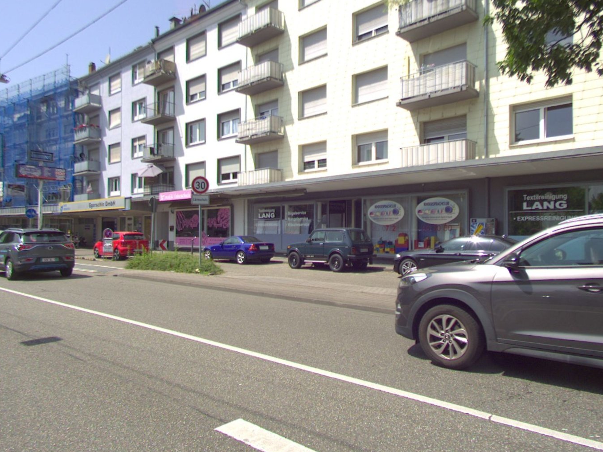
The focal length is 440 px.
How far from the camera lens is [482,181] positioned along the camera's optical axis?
16.6m

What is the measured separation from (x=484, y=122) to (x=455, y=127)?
1.29 m

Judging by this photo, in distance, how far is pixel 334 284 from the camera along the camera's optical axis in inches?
518

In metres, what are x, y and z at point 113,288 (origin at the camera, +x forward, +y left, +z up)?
(12.20, 5.11, -1.67)

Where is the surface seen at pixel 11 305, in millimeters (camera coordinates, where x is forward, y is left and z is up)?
(9436, 6071, -1625)

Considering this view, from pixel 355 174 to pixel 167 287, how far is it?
36.4 feet

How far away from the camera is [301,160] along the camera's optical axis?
2352 cm

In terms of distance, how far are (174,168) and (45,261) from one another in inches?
743

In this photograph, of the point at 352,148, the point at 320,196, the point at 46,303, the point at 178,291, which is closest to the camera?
the point at 46,303

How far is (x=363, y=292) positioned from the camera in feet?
36.3

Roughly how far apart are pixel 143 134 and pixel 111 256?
47.6ft

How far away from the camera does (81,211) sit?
1449 inches

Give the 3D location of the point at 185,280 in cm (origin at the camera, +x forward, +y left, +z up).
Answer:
(1337, 345, -158)

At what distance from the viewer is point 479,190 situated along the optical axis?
16612 mm

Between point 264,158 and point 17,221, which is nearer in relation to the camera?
point 264,158

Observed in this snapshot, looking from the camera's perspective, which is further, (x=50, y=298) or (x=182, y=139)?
(x=182, y=139)

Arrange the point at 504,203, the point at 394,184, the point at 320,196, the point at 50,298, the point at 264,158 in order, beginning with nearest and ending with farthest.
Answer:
the point at 50,298
the point at 504,203
the point at 394,184
the point at 320,196
the point at 264,158

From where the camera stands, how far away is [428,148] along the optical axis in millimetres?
16931

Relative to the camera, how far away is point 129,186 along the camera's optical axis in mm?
35888

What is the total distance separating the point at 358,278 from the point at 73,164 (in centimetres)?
3526

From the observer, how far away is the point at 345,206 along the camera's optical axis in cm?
2311

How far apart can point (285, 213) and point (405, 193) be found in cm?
1148

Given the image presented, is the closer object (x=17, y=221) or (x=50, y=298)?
(x=50, y=298)
